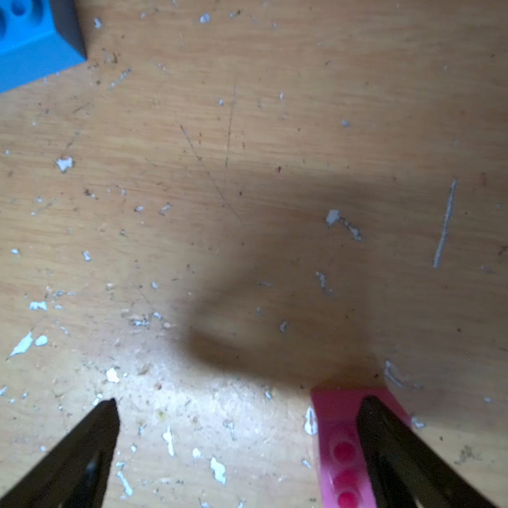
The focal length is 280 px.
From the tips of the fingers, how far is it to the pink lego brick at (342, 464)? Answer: 1.6 inches
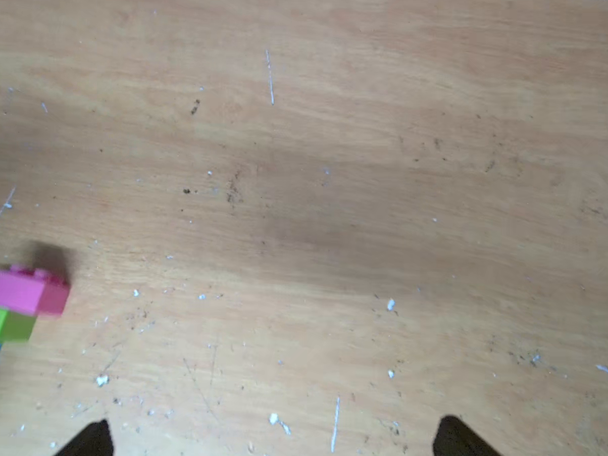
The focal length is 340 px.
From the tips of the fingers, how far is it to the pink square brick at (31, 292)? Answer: 6.9 inches
